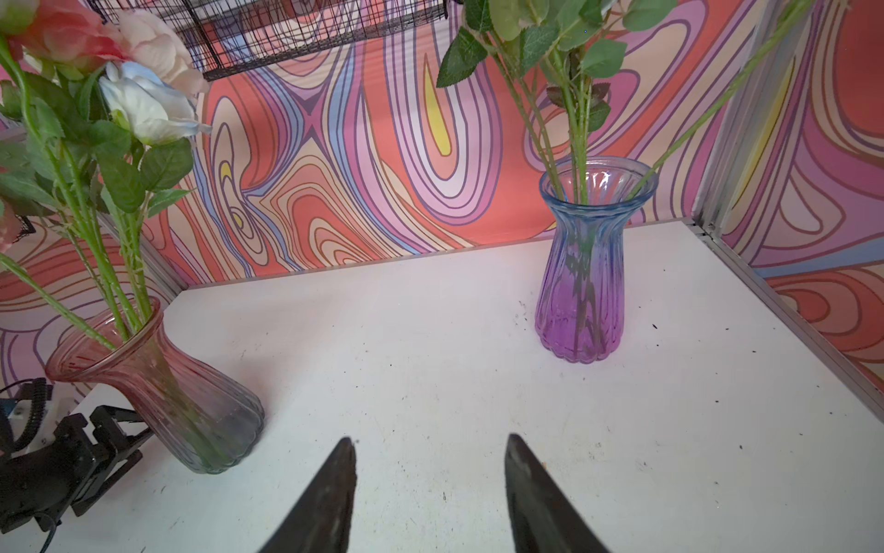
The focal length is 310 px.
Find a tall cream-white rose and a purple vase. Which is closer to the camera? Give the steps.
Tall cream-white rose: at (154, 47), depth ≈ 28.7 cm
Purple vase: at (578, 319), depth ≈ 36.9 cm
Comparison: 28.7 < 36.9
Closer to the camera: tall cream-white rose
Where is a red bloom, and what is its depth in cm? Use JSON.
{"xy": [66, 35], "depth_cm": 24.6}
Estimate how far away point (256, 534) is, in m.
0.344
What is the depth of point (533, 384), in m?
0.395
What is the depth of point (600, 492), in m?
0.301
